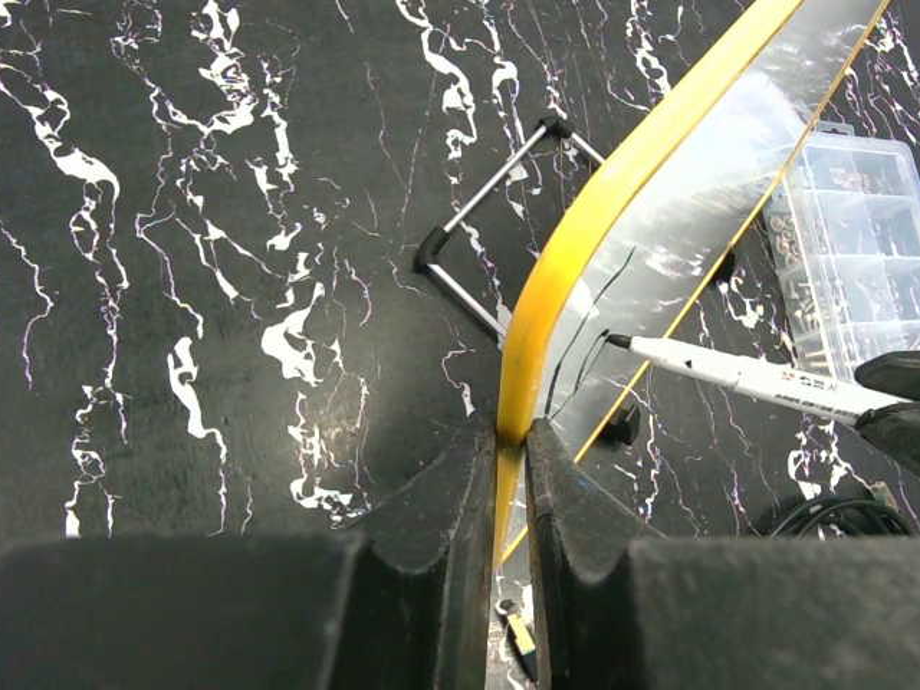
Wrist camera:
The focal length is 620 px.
Q: sideways move needed to align with the white marker? I need it in cm.
A: right by 7.7 centimetres
Q: How much reach is still needed along the approach axis to get level with the white marker? I need it in cm.
A: ~1.1 centimetres
